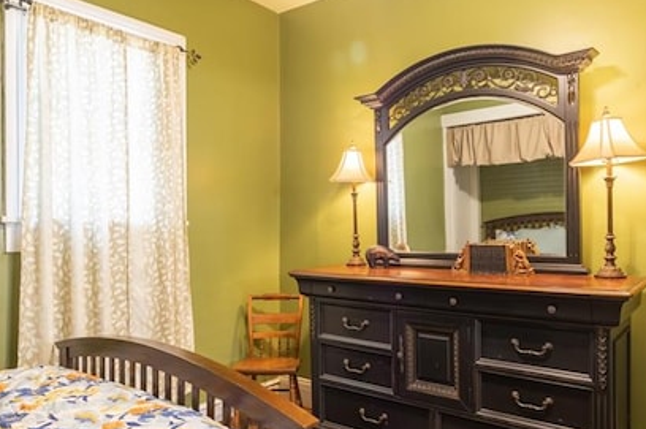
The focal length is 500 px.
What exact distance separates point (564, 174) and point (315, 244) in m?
1.64

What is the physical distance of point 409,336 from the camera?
226cm

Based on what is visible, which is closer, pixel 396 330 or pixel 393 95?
pixel 396 330

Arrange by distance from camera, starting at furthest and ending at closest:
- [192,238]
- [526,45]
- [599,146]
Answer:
[192,238], [526,45], [599,146]

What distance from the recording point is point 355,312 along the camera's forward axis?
2.47 metres

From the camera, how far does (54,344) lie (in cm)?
217

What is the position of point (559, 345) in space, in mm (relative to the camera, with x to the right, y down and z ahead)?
(910, 507, 1862)

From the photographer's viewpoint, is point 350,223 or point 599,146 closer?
point 599,146

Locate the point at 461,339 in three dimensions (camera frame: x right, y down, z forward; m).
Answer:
(0.60, 0.54, 2.10)

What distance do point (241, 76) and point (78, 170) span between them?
1.32 m

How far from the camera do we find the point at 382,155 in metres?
3.01

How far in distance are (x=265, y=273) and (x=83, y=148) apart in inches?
57.1

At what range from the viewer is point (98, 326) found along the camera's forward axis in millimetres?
2509

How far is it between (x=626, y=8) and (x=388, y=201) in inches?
57.8

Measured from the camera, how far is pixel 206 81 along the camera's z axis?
10.5 ft

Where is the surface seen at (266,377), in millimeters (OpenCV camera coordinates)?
(-378, 1109, 3333)

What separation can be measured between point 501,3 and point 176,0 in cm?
183

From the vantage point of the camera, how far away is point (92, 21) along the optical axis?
8.56ft

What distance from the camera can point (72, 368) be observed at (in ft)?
6.89

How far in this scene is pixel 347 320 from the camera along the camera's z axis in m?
2.50

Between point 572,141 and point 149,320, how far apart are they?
7.59 feet

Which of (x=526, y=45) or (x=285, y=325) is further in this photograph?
(x=285, y=325)

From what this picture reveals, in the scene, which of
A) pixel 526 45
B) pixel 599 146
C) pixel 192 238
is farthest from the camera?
pixel 192 238
